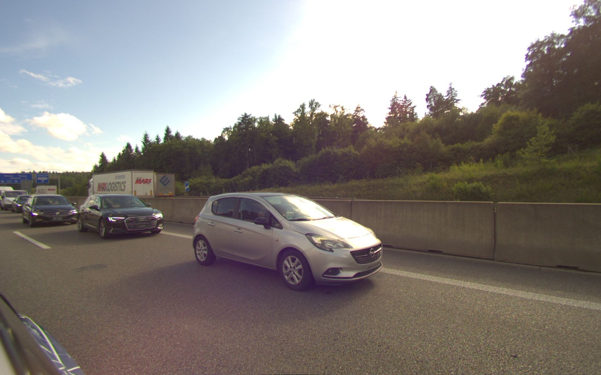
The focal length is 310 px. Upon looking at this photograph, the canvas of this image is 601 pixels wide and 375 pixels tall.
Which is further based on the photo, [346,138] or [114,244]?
[346,138]

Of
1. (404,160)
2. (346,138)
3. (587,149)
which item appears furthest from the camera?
(346,138)

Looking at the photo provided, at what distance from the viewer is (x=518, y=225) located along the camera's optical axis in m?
6.25

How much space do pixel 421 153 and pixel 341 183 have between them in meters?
11.1

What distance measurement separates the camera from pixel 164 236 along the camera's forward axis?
1094 cm

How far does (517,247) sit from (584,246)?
0.98m

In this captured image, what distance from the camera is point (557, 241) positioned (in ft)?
18.9

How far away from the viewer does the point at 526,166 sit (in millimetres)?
28359

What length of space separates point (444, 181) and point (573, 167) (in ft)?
29.2

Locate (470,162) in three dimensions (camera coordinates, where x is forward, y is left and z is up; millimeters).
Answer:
(34511, -19360, 2630)

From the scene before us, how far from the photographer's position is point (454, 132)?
178ft

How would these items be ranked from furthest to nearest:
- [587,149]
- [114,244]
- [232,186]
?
[232,186]
[587,149]
[114,244]

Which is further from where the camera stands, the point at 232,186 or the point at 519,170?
the point at 232,186

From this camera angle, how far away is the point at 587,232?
18.2 ft

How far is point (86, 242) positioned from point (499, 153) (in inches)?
1439

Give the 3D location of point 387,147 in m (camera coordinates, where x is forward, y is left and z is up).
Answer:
(40.98, -12.03, 4.98)

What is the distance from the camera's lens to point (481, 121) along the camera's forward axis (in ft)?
168

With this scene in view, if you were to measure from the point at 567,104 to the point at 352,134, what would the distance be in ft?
122

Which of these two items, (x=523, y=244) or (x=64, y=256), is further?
(x=64, y=256)

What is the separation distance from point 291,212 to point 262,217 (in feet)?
2.42

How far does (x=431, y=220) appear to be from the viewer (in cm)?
733

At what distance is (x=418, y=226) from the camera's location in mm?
7554

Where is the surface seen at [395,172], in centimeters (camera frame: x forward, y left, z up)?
(3893, -1247, 168)
